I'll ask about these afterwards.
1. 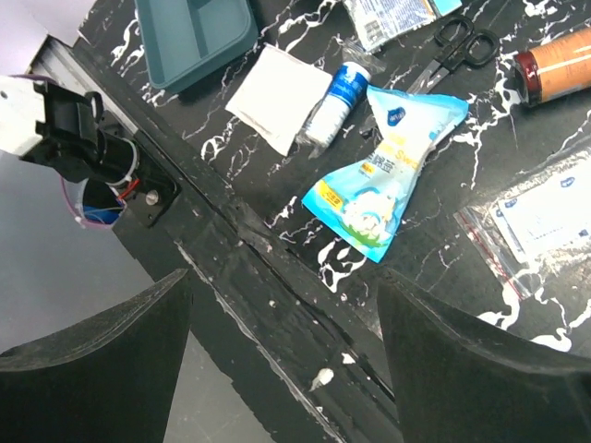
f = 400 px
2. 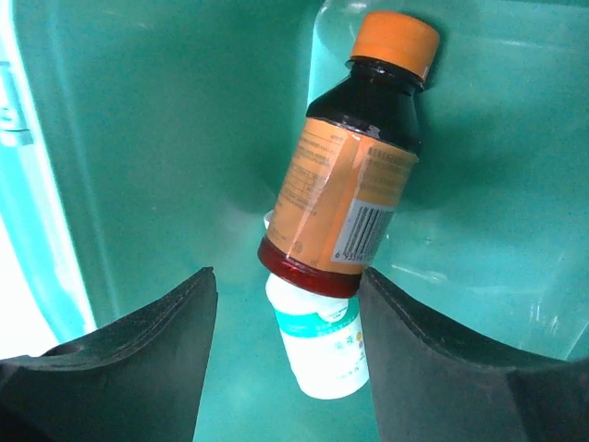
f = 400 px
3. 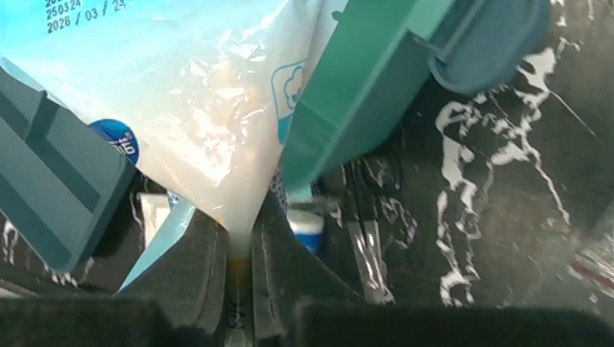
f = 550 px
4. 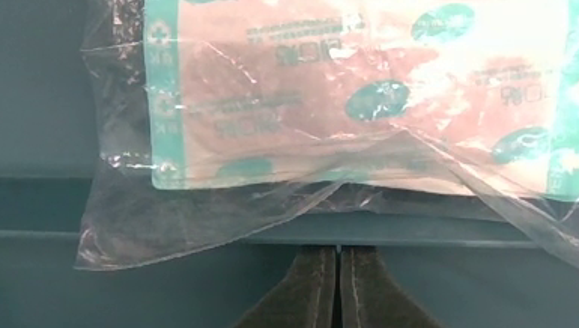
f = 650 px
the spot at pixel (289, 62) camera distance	0.122 m
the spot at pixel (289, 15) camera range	0.120 m
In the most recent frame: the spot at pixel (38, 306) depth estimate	0.169 m
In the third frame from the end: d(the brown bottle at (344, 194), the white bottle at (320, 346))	0.089 m
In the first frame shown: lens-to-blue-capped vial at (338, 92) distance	0.397 m
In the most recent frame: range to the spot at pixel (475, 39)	0.117 m
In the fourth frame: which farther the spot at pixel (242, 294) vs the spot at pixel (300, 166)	the spot at pixel (242, 294)
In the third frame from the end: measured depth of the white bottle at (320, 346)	0.194 m
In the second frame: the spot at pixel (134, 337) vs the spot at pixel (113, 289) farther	the spot at pixel (113, 289)
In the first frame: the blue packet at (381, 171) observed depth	0.357 m
